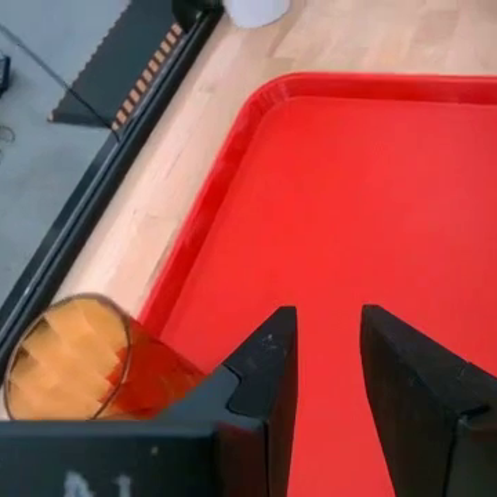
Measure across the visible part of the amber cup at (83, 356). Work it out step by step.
True size ≈ 11.3 cm
Edges: (11, 356), (181, 356)
Apparent size = 181 - 11 = 170 px
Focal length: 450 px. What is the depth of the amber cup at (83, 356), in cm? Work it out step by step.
Distance from the camera = focal length × true size / apparent size = 450 × 11.3 / 170 = 29.9 cm
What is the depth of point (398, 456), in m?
0.081
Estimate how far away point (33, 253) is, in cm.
189.9
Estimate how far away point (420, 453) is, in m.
0.070
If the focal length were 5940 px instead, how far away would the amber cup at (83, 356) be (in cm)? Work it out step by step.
Distance from the camera = focal length × true size / apparent size = 5940 × 11.3 / 170 = 394.8 cm
